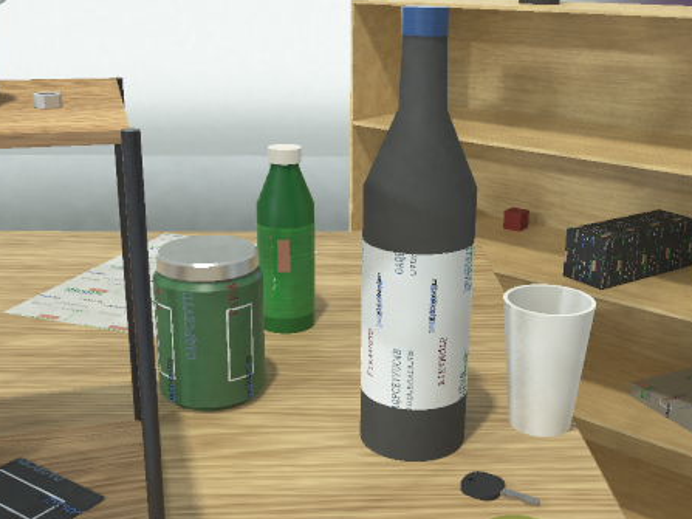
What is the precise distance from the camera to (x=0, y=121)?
416 millimetres

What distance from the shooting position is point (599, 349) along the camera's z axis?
4.971 feet

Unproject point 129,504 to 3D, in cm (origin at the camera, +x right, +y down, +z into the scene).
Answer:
(-13.4, 15.1, 55.5)

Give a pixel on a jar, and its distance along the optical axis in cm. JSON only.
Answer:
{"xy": [209, 321], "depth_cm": 65.7}

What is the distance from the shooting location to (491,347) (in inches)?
31.59

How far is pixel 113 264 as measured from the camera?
3.359ft

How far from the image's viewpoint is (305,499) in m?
0.571

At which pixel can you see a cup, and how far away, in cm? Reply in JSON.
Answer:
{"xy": [545, 355], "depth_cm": 62.1}

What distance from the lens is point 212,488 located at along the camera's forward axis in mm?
583

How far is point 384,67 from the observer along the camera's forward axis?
1478mm

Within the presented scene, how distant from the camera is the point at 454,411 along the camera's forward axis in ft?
2.018
